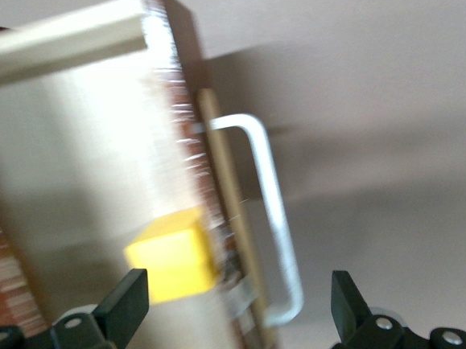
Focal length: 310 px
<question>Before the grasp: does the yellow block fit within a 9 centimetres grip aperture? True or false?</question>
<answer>True</answer>
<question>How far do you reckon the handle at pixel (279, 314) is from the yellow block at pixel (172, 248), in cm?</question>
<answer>Roughly 9.6 centimetres</answer>
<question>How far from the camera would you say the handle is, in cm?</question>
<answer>Roughly 23.6 centimetres</answer>
